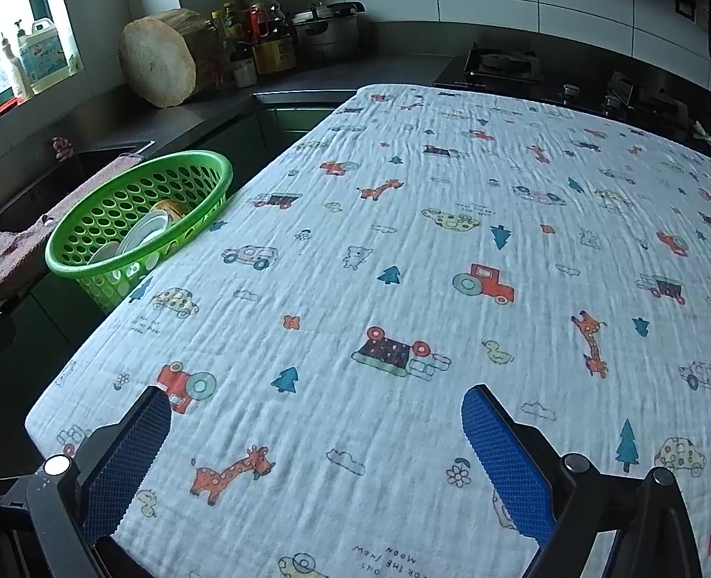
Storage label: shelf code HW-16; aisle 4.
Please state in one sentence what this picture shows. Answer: The picture shows a kitchen in which a large white cloth printed with vehicles, animals and trees covers a surface in front of a gripper, with a green basket to the left.
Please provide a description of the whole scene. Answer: A broad surface in a kitchen is covered with a white cloth bearing colorful prints of giraffes, vehicles and trees. A green perforated basket holding dishes stands to the left near a sink, and a dark counter at the back holds a round wooden block, bottles, a pot and a gas stove. The two fingers of a gripper, with blue inner pads, appear in the foreground.
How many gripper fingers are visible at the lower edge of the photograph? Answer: Two gripper fingers.
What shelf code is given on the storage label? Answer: The shelf code is HW-16.
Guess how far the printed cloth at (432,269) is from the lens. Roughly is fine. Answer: 0.27 meters
